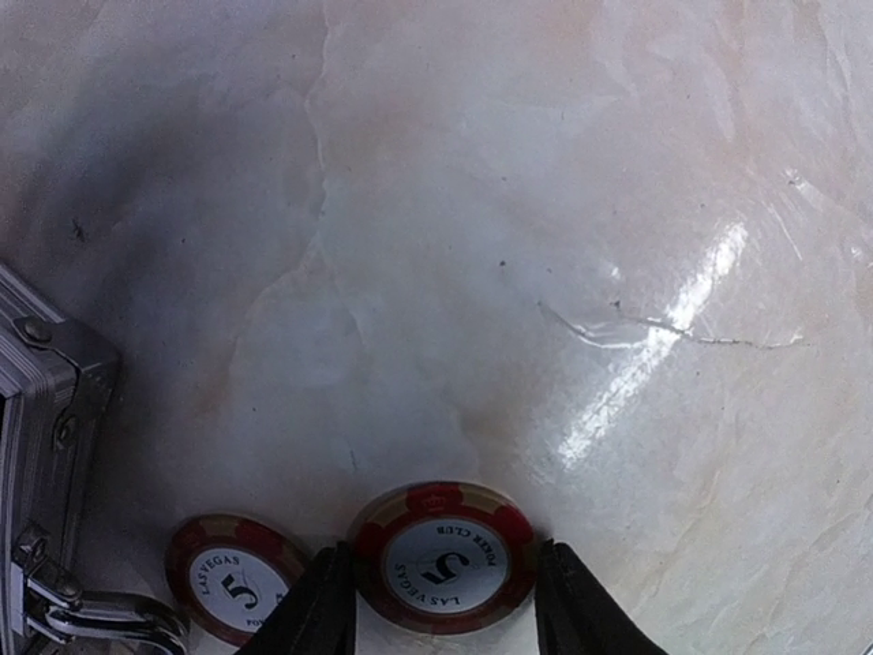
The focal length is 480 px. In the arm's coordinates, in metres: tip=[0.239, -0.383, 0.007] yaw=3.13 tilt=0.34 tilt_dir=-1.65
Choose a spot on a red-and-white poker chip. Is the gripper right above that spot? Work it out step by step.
Red-and-white poker chip: pixel (232, 566)
Spot straight below the gripper: (443, 566)
Error right in the picture ≈ -0.047 m
Error up in the picture ≈ -0.002 m
Picture right, in the arm's axes = (cos(yaw), sin(yaw)) = (cos(3.13), sin(3.13)) = (-1.000, 0.012)
Picture up, in the arm's axes = (-sin(yaw), cos(yaw)) = (-0.012, -1.000)
Move = error right × picture right + error up × picture up = -0.047 × (-1.000, 0.012) + (-0.002) × (-0.012, -1.000) = (0.047, 0.001) m
New position = tip + move = (0.239, -0.383) + (0.047, 0.001) = (0.286, -0.382) m
Length of the move = √(0.047² + 0.001²) = 0.047 m
Lined up (within 0.02 m)? 0.047 ≥ 0.02, so no
